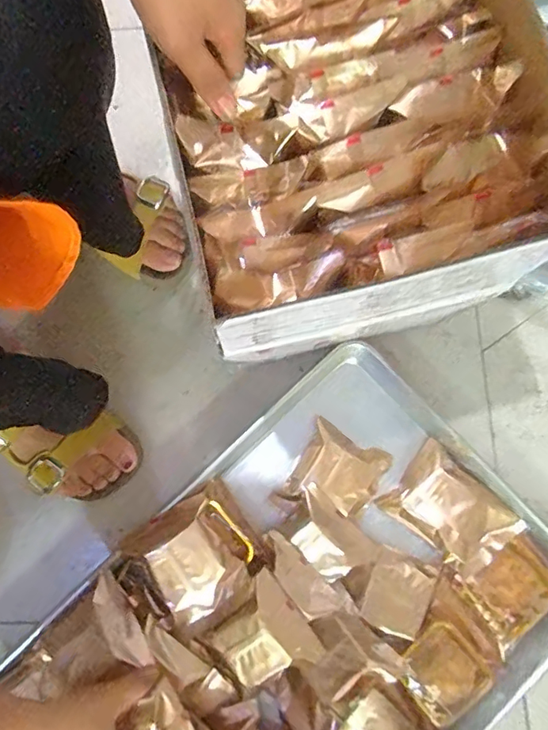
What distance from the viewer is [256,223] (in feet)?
1.261

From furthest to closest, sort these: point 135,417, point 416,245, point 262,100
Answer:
point 135,417 → point 262,100 → point 416,245

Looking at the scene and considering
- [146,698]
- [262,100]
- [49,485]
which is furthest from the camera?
[49,485]

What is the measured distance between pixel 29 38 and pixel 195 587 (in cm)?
52.8

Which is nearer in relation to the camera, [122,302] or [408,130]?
[408,130]

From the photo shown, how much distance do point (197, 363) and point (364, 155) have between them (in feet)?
1.192

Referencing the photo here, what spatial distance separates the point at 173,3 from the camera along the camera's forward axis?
0.299 meters

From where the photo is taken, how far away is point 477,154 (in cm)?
39.5

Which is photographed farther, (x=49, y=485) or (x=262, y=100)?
(x=49, y=485)

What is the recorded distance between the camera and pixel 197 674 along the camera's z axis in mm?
565

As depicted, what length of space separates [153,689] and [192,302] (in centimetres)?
43.3

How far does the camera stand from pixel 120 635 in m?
0.541

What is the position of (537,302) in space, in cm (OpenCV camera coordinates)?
(33.7, -8.4, 66.7)

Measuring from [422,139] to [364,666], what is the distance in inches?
20.42

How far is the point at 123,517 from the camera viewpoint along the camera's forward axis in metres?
0.667

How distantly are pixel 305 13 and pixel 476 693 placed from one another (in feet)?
2.319

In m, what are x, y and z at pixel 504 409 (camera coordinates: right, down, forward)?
(0.291, 0.054, 0.669)

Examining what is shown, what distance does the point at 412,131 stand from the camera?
0.391 metres

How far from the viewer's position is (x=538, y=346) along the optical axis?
0.673m

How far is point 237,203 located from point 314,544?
399 millimetres

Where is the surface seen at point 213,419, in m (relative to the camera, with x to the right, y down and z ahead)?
(-0.079, 0.067, 0.651)

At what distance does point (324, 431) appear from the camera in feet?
2.051

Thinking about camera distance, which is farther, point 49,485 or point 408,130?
point 49,485
